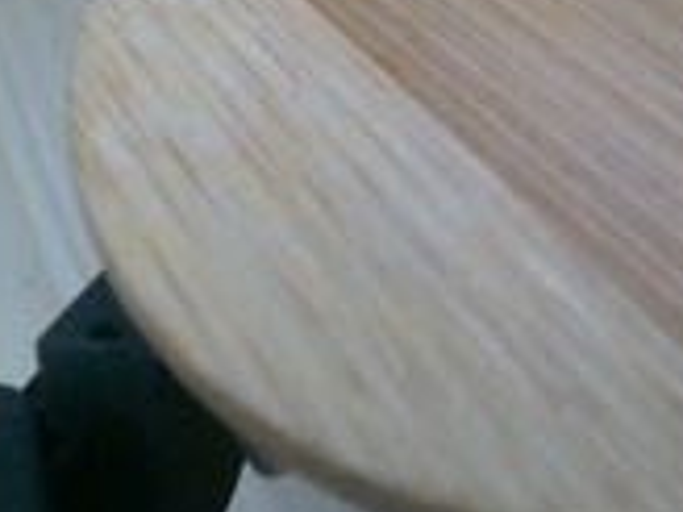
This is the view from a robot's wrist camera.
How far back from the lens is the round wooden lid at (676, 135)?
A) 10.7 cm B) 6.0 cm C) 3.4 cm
B
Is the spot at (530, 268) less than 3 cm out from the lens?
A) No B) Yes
A
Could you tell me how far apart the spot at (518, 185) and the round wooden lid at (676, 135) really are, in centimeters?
1.2 cm
